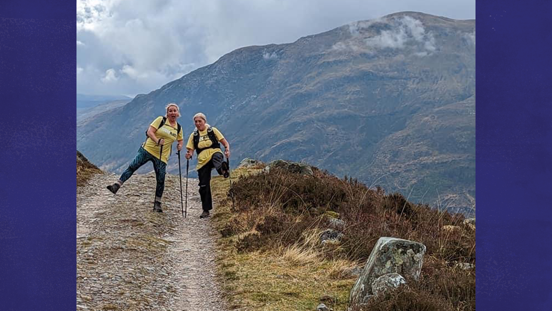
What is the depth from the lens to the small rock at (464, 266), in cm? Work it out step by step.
Edges: (454, 265), (474, 267)
Real size parallel to the image plane ≈ 29.2 cm
Size in pixels = √((474 − 454)² + (267 − 265)²) = 20 px
Focal length ≈ 540 px
Depth = focal length × real size ÷ size in pixels = 540 × 29.2 ÷ 20 = 788.4 cm
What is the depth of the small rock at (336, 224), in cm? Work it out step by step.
Edges: (328, 224), (345, 224)
Real size parallel to the image plane ≈ 29.4 cm
Size in pixels = 345 − 328 = 17 px
Depth = focal length × real size ÷ size in pixels = 540 × 29.4 ÷ 17 = 933.9 cm
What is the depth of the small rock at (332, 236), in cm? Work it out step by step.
Edges: (319, 236), (343, 235)
Real size parallel to the image plane ≈ 39.0 cm
Size in pixels = √((343 − 319)² + (236 − 235)²) = 24 px
Depth = focal length × real size ÷ size in pixels = 540 × 39.0 ÷ 24 = 877.5 cm
